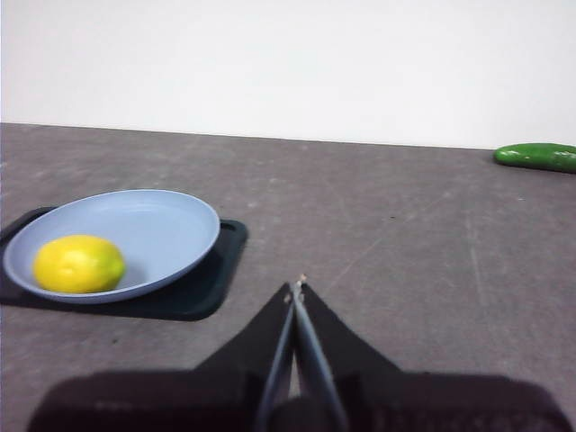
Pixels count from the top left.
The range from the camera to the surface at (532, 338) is 35.0 centimetres.
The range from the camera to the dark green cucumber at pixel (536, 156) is 67.7 centimetres.
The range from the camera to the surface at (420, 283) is 41.3 centimetres.
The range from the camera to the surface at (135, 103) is 78.8 centimetres.
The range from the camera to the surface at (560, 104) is 72.8 centimetres.
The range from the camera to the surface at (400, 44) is 70.7 centimetres.
